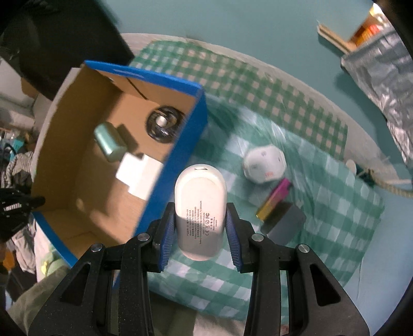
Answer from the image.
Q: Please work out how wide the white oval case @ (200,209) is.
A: 31 mm
